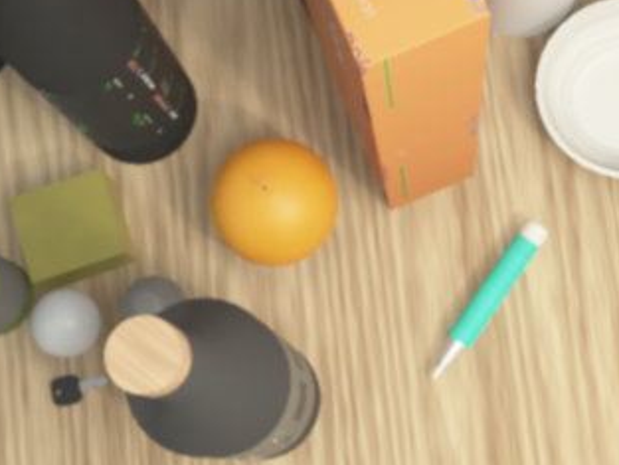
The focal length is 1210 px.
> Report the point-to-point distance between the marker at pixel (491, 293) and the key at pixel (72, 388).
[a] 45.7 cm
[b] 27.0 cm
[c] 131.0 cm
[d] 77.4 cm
b
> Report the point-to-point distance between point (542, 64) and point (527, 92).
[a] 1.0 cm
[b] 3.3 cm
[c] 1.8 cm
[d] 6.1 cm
b
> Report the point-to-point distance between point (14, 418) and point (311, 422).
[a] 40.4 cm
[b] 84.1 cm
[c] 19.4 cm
c
